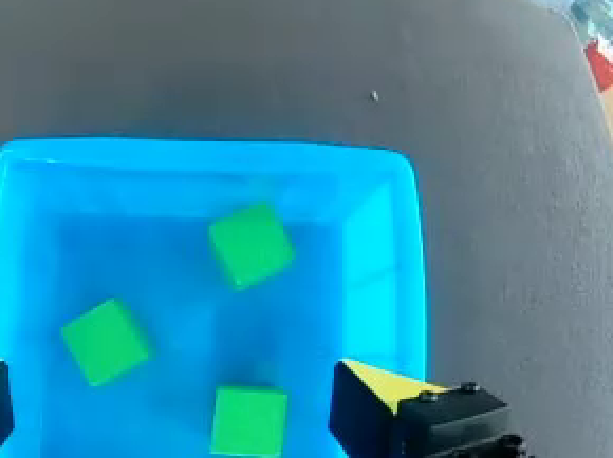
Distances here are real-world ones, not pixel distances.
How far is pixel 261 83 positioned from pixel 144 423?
197 millimetres

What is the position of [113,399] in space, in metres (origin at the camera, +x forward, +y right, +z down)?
(0.192, -0.090, 0.085)

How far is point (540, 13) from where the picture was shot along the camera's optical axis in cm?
32.5

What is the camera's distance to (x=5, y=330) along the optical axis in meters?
0.152

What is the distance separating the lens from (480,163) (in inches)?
10.53

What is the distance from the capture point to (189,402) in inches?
7.88

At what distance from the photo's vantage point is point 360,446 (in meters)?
0.099

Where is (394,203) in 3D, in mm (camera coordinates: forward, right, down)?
(176, 35, -10)

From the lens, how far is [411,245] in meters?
0.169

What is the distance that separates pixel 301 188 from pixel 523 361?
0.582ft

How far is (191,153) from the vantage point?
15.8cm

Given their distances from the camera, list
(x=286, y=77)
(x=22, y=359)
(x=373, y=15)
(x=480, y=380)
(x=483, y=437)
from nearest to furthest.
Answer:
1. (x=483, y=437)
2. (x=22, y=359)
3. (x=480, y=380)
4. (x=286, y=77)
5. (x=373, y=15)

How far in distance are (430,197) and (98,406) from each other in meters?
0.210

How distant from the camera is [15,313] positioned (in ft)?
0.544

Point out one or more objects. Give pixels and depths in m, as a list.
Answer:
- green cubes [248, 423]: 0.185 m

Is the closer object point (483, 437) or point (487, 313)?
point (483, 437)

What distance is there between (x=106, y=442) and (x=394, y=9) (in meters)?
0.322

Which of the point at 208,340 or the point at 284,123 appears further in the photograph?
the point at 284,123
